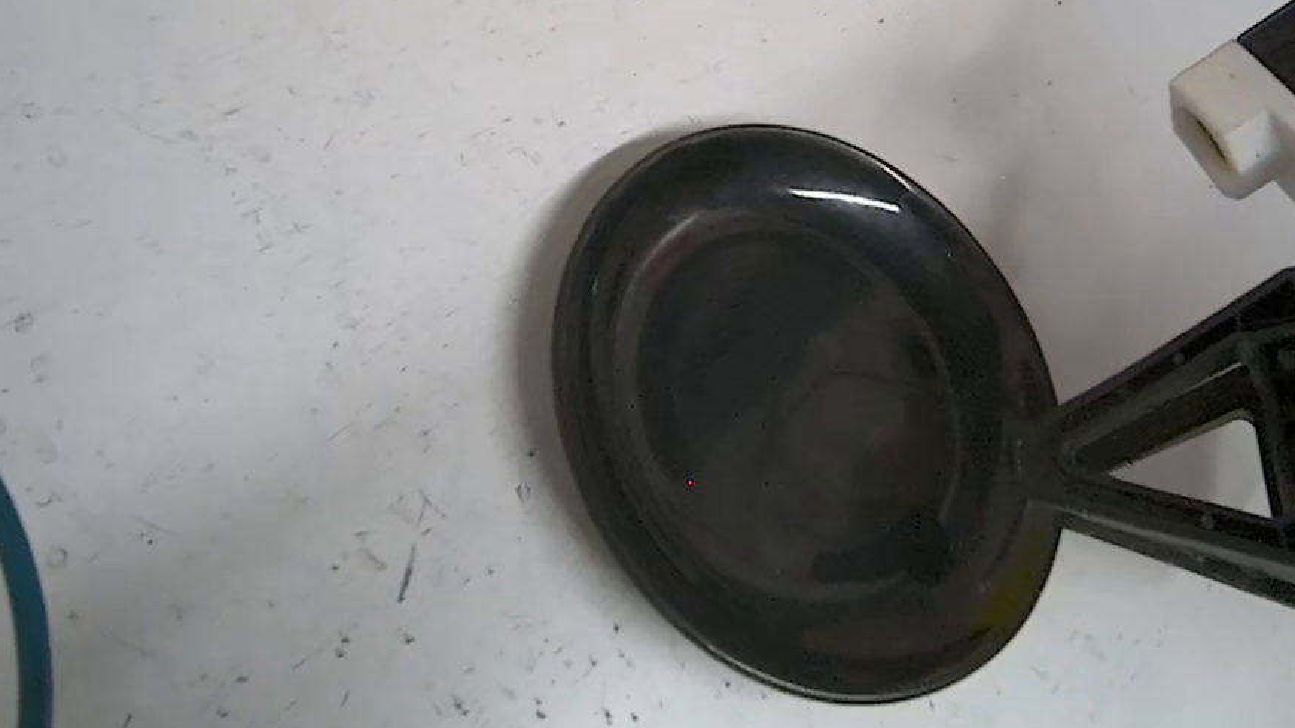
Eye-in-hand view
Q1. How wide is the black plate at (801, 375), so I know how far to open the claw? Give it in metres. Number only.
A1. 0.151

